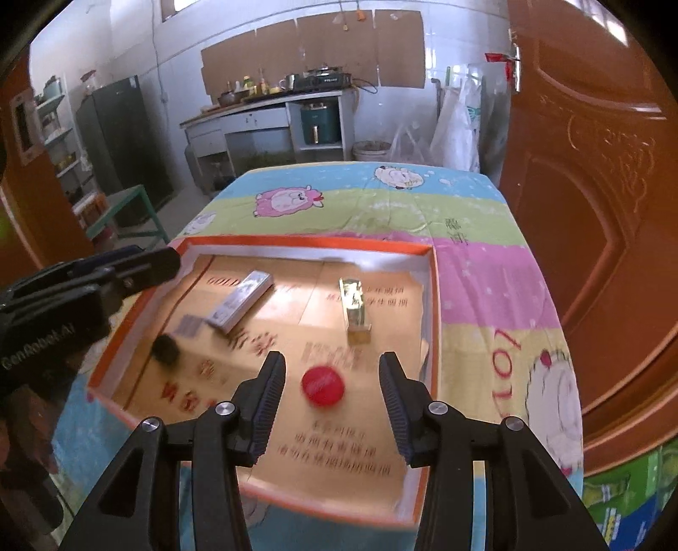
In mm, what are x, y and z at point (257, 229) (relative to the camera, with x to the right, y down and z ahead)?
(-107, -84, 346)

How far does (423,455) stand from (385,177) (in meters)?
0.443

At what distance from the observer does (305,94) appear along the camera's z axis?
1.172 metres

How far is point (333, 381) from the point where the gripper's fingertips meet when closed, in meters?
0.047

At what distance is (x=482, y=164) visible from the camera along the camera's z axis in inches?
46.69

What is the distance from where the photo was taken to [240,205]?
0.412 m

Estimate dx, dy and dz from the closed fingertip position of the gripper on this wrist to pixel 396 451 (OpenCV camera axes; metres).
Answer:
(0.040, 0.069, 0.016)

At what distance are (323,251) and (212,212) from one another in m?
0.271

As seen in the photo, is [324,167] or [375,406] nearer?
[375,406]

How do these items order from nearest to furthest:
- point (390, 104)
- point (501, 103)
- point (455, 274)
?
1. point (455, 274)
2. point (501, 103)
3. point (390, 104)

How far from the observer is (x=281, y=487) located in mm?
134

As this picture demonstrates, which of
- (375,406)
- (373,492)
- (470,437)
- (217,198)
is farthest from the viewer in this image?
(217,198)

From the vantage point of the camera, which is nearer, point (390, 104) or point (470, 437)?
point (470, 437)

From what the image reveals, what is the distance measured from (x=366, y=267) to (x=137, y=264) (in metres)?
0.204

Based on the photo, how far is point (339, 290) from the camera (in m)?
0.245

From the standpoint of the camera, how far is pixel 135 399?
18.1 cm

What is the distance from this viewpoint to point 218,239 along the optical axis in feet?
0.950

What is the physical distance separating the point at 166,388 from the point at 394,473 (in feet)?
0.655

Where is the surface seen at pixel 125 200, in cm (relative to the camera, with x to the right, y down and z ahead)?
(-115.0, -49.3, 103.7)

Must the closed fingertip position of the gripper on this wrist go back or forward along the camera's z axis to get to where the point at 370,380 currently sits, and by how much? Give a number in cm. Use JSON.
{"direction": "forward", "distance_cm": 5.0}

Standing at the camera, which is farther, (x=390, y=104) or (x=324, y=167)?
(x=390, y=104)

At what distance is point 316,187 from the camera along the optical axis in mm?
422

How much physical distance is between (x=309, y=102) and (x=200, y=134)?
81.5 cm

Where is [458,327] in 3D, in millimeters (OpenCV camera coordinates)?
(108, 32, 208)

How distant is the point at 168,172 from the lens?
219.1 centimetres

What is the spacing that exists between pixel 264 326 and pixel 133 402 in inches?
6.19

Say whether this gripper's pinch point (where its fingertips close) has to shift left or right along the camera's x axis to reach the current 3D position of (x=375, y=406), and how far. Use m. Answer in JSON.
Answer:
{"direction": "right", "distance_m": 0.027}
